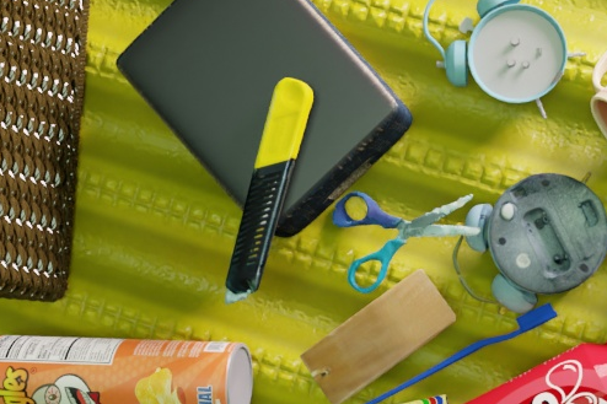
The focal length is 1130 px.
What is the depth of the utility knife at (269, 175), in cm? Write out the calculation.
Edge pixels: (298, 79), (235, 301)
Actual size parallel to the image plane ≈ 16.7 cm
Size in pixels = √((298 - 235)² + (301 - 79)²) = 231 px
Depth = focal length · actual size / size in pixels = 1130 · 16.7 / 231 = 81.7 cm
